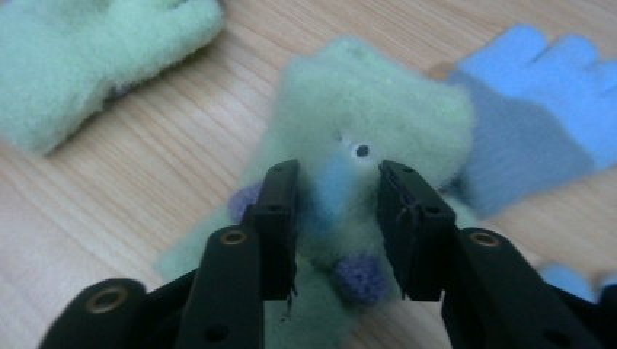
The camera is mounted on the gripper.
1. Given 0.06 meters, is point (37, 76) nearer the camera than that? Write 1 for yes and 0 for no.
0
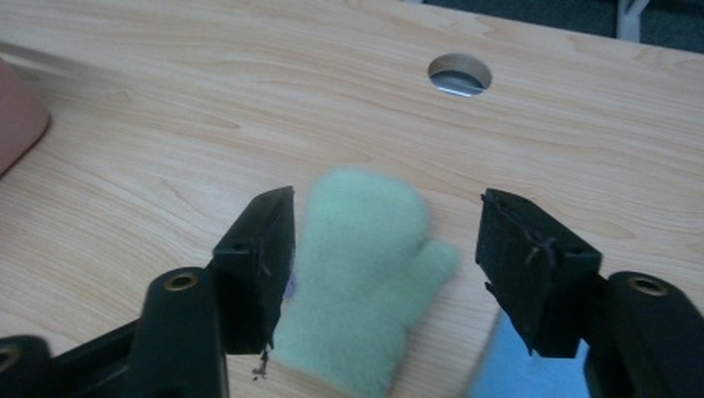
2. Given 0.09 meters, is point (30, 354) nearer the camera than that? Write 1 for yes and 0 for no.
1
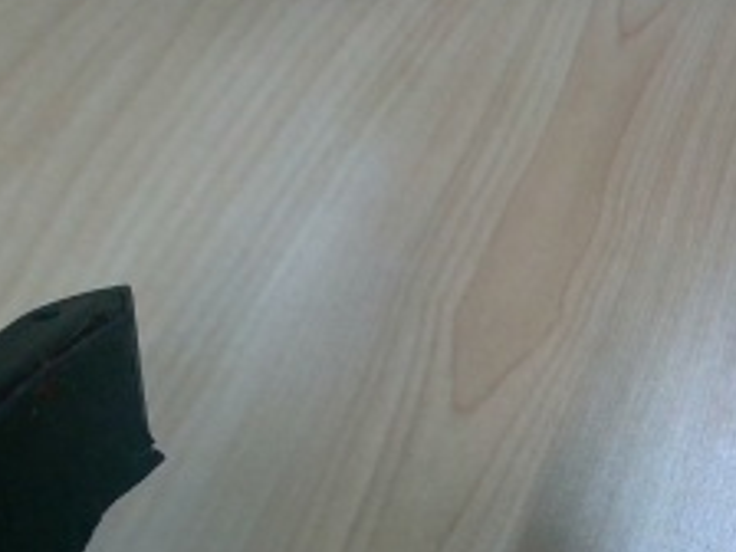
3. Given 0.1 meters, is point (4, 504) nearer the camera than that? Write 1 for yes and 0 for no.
1
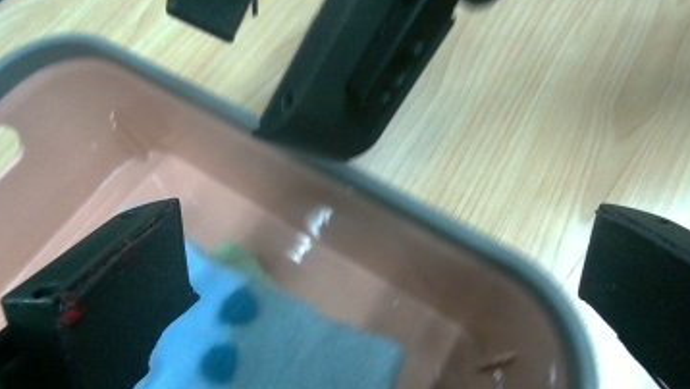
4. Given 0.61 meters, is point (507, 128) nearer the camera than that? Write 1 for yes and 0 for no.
1
